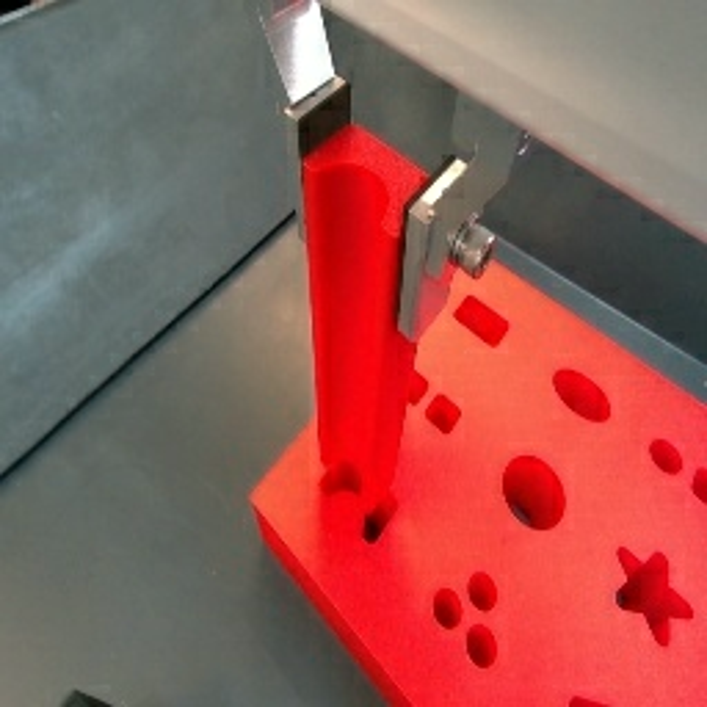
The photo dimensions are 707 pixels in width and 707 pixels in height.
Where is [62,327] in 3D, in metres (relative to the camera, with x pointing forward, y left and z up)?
(0.324, 0.215, 0.015)

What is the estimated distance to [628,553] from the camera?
0.231 meters

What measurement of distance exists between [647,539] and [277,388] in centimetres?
24.9

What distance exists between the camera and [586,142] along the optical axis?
0.068 m

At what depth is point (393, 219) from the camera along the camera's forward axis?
0.113 meters

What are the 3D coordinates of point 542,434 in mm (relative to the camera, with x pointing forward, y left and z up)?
(264, -121, -38)

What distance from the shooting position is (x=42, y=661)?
249mm

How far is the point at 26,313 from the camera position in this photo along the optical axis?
313 mm

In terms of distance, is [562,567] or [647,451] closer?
[562,567]

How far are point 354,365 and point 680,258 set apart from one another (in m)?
0.311

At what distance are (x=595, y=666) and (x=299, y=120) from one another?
22.4 centimetres

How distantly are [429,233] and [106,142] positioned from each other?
1.135 ft

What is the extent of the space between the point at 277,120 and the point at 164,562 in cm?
32.5

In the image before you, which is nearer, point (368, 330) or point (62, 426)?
point (368, 330)

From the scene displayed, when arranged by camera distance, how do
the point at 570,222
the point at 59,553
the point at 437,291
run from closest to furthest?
1. the point at 437,291
2. the point at 59,553
3. the point at 570,222

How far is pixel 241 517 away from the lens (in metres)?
0.290

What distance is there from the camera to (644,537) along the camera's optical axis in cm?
23.3

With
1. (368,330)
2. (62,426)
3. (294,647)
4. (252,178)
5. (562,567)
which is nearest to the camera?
(368,330)

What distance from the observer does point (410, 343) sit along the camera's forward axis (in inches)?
5.96

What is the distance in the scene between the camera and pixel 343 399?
0.178 metres

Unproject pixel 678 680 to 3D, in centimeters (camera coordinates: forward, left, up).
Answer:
(20.0, -15.5, -11.5)

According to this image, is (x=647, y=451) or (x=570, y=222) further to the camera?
(x=570, y=222)

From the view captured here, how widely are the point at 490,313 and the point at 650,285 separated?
149 millimetres
